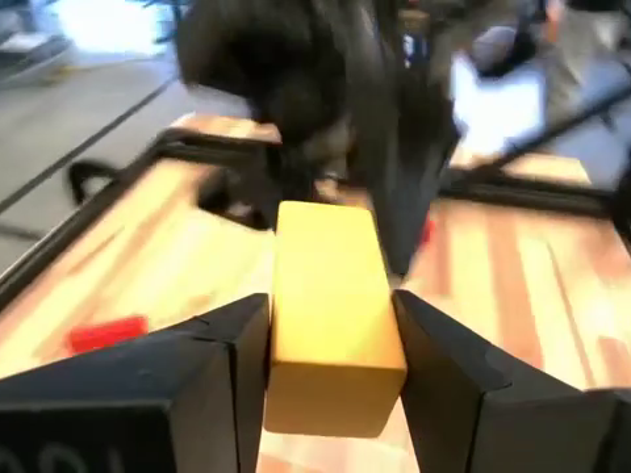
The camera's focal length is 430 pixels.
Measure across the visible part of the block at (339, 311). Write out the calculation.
True size: about 6.3 cm
Edges: (332, 434), (346, 206)
Size in the image = sqrt((346 - 332)^2 + (434 - 206)^2) = 228 px
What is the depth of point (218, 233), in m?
0.59
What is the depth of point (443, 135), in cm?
16.9
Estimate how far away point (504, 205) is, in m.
0.65
